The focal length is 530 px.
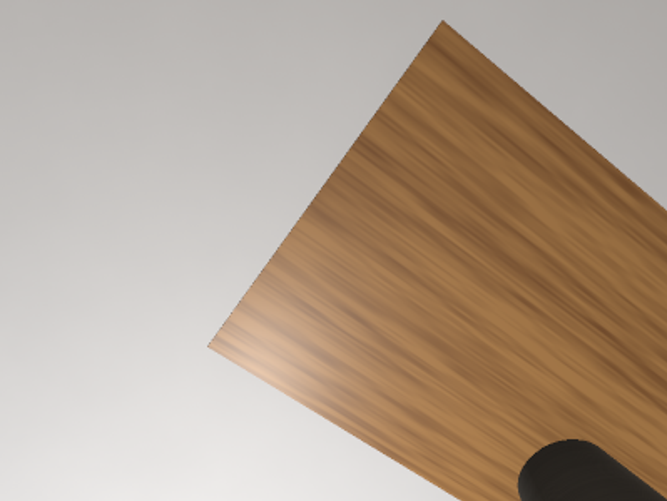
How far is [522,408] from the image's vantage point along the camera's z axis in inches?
13.18

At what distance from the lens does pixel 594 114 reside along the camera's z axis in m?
0.29

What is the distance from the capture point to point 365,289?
0.31 meters

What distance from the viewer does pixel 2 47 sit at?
10.29 inches

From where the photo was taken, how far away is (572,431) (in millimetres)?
342

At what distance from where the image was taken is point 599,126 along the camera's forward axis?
292 mm

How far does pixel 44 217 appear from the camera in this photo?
0.28m

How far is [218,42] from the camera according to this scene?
268mm

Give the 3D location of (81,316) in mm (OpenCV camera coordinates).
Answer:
(-148, 39, 301)

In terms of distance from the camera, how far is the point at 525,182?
0.30 m

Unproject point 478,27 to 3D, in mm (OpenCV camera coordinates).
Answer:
(73, -112, 275)

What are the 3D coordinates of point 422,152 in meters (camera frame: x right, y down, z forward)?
(0.047, -0.052, 0.288)
